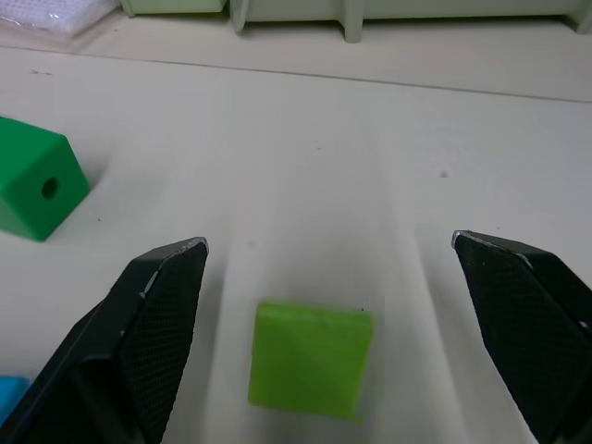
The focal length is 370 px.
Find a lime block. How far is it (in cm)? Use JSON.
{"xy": [309, 359], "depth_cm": 9.3}
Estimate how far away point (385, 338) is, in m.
0.107
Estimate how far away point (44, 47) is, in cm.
20.1
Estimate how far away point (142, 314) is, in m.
0.062
